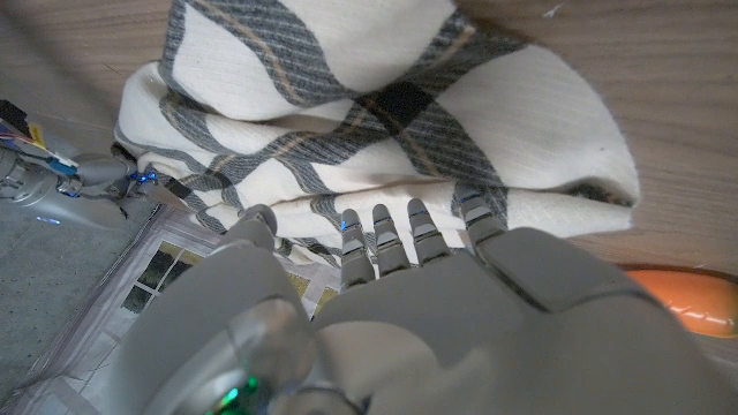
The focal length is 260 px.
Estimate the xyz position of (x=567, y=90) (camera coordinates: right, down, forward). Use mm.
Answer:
(94, -52, 118)

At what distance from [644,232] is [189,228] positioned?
0.956m

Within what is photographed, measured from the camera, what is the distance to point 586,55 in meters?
0.114

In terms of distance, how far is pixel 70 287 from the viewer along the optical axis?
29.60 inches

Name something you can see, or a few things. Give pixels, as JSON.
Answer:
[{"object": "scarf", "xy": [381, 127]}]

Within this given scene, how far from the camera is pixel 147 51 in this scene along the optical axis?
0.748 feet

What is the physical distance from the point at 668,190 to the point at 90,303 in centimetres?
114.3

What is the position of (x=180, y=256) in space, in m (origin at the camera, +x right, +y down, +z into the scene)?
(-0.538, 0.115, 0.754)

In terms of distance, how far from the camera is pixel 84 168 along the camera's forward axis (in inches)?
12.73

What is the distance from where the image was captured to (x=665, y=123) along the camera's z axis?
123mm

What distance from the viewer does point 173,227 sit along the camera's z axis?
80.1 cm

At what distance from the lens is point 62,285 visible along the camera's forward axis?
734 millimetres

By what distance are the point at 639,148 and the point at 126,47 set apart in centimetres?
39.1

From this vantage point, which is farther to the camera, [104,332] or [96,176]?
[104,332]

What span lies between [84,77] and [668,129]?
546 millimetres

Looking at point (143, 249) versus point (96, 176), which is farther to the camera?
point (143, 249)

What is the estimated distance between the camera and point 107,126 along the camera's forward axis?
445mm

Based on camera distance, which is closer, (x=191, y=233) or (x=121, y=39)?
(x=121, y=39)
